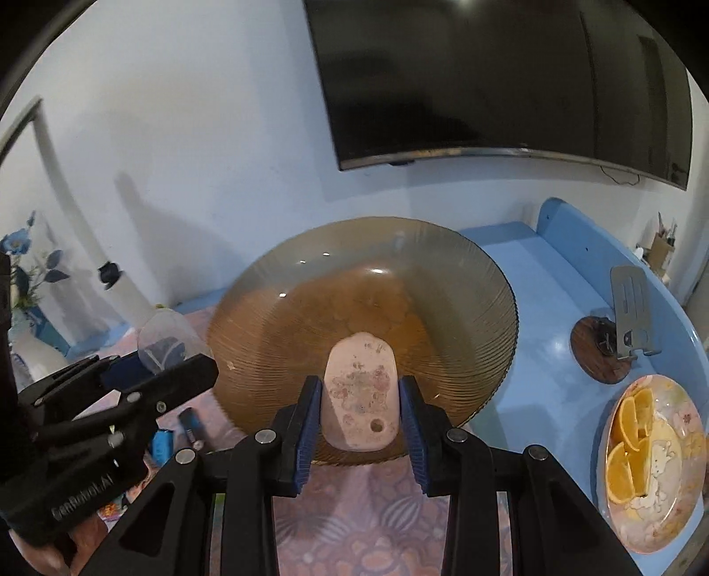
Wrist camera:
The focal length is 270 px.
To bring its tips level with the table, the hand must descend 4.1 inches.
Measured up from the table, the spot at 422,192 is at 2.8 inches.
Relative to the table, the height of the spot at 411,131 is 7.2 inches.
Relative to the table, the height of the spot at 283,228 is 2.1 inches.
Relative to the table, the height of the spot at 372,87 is 9.0 inches.
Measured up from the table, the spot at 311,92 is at 9.2 inches.
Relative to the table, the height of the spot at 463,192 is 2.6 inches.
